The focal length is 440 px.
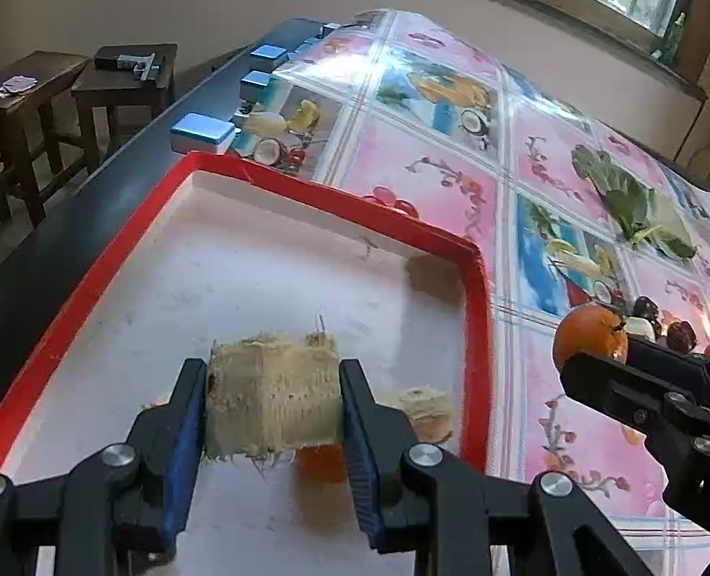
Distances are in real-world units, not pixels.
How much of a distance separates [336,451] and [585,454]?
6.67 inches

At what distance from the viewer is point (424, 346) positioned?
9.98 inches

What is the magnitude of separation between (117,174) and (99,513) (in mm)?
289

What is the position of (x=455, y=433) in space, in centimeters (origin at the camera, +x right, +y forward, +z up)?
(5.4, 21.9, -7.5)

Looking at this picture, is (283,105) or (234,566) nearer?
(234,566)

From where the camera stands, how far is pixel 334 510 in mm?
182

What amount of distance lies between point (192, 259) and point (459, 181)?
22.4cm

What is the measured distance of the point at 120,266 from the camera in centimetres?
21.3

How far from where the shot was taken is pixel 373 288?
27.0cm

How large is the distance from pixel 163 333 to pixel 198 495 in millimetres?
86

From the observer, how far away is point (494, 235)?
1.121 feet

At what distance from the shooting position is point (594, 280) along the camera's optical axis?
1.135 feet

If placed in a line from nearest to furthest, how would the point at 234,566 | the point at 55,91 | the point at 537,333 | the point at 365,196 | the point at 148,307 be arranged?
the point at 234,566
the point at 148,307
the point at 537,333
the point at 365,196
the point at 55,91

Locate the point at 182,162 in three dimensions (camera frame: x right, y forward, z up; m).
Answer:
(-0.103, 0.247, 0.076)

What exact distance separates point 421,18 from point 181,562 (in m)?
0.63

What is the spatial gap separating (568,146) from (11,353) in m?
0.54

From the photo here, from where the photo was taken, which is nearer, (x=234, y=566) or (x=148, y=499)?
(x=148, y=499)

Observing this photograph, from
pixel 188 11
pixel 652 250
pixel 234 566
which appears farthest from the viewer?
pixel 188 11

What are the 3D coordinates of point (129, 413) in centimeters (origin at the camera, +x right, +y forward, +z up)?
(-10.1, 18.0, -6.0)

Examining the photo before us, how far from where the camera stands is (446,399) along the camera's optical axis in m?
0.20

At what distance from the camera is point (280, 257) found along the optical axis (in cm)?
26.5

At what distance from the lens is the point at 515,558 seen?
0.07 metres

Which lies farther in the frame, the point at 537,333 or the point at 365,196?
the point at 365,196
